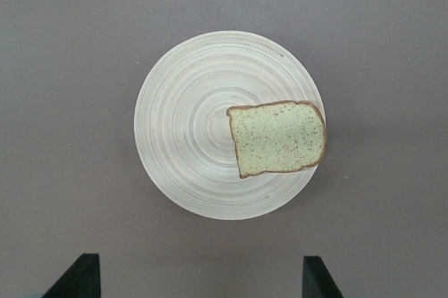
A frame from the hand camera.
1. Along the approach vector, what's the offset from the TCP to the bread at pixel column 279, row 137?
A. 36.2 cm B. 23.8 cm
A. 36.2 cm
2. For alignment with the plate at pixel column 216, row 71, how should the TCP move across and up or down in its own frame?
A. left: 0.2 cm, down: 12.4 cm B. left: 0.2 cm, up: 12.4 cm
B. left: 0.2 cm, up: 12.4 cm
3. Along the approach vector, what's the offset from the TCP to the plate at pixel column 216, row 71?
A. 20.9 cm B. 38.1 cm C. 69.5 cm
B. 38.1 cm
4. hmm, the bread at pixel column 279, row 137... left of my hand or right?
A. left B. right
B. right
